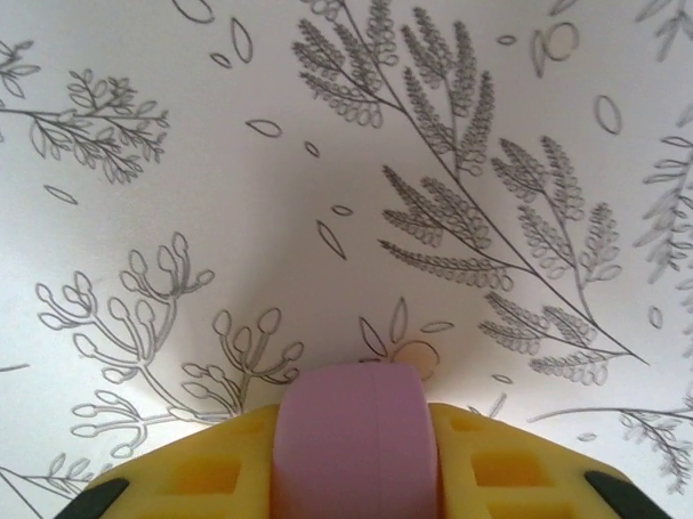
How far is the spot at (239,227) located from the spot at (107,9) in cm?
4.1 cm

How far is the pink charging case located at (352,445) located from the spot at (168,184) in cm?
5.6 cm

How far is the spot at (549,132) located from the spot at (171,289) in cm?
7.8 cm

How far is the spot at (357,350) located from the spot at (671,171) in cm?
7.3 cm

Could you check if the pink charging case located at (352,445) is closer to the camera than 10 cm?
Yes

